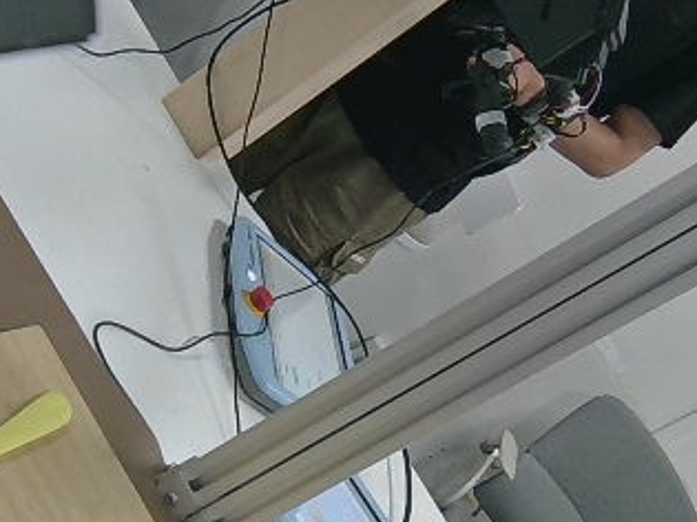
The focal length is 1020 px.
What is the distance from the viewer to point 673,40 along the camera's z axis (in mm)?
1605

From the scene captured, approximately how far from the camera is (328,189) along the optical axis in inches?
67.67

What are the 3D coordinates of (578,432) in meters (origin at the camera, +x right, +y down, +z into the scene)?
(0.538, 0.401, 2.364)

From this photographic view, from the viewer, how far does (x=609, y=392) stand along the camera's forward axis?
8.282ft

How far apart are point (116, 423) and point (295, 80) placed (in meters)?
0.705

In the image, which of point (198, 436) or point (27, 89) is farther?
point (27, 89)

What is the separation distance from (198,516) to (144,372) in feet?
0.997

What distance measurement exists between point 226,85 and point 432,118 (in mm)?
436

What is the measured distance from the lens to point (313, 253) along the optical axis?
1.768m

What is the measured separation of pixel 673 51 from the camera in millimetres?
1619

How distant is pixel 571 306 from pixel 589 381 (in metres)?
2.006

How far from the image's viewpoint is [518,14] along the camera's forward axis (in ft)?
3.966

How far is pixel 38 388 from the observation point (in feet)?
2.071

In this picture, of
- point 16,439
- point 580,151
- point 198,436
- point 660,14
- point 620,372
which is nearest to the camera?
point 16,439

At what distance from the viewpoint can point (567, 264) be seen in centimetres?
60.4

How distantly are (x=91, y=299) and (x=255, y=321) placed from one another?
0.761 ft

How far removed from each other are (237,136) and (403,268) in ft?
4.343

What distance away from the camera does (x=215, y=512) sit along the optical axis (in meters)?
0.685

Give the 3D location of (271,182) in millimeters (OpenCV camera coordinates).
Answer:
(-132, -133, 1759)

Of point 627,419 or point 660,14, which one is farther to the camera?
point 627,419

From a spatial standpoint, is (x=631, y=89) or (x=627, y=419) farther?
(x=627, y=419)

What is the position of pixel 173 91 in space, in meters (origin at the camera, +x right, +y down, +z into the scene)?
(-0.228, -0.220, 1.355)

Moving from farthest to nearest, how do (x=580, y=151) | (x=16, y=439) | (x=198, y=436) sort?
1. (x=580, y=151)
2. (x=198, y=436)
3. (x=16, y=439)
